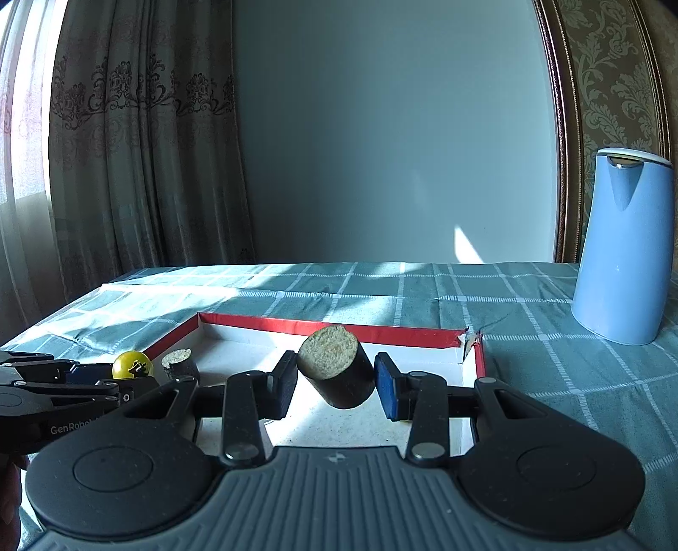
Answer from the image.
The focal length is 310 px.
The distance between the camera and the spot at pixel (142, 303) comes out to 49.6 cm.
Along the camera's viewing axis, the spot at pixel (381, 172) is 103.7 cm out.
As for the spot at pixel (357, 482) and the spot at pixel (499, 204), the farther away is the spot at pixel (499, 204).
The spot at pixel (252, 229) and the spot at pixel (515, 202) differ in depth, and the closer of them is the spot at pixel (515, 202).
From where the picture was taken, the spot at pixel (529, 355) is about 28.0 cm away.
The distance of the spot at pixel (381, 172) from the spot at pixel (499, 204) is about 41.2 cm.
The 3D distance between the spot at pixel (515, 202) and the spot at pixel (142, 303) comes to 101.2 cm.
